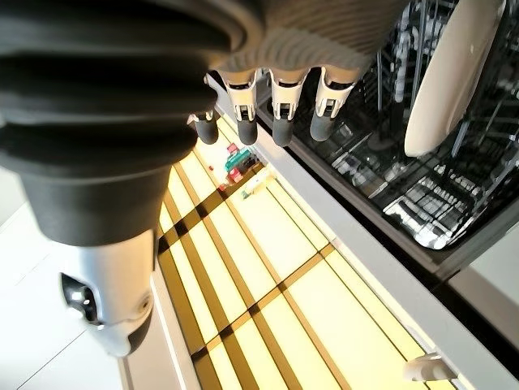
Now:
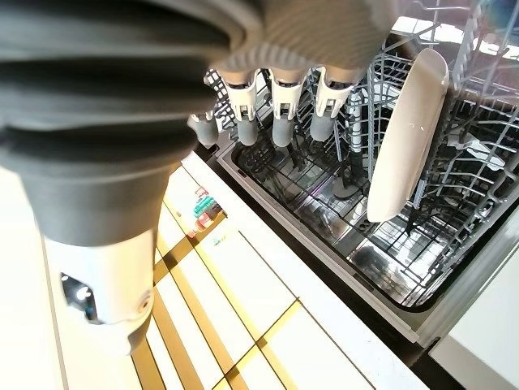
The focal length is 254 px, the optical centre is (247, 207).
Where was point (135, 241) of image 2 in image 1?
on the gripper
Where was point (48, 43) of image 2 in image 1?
on the gripper
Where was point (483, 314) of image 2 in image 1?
[509, 249]
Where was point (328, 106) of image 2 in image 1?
on the gripper
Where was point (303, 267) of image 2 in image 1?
[332, 202]
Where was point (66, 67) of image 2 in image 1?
on the gripper
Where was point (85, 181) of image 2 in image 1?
on the gripper
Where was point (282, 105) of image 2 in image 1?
on the gripper
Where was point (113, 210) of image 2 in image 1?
on the gripper
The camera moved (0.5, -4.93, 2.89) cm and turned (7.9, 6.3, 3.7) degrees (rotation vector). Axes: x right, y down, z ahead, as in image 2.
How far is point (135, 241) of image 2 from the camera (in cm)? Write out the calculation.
Match in image 1: it moves with the camera, so can't triangulate
Depth ≈ 6.4 cm
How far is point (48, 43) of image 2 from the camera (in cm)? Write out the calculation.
Match in image 1: it moves with the camera, so can't triangulate
Depth ≈ 4.1 cm
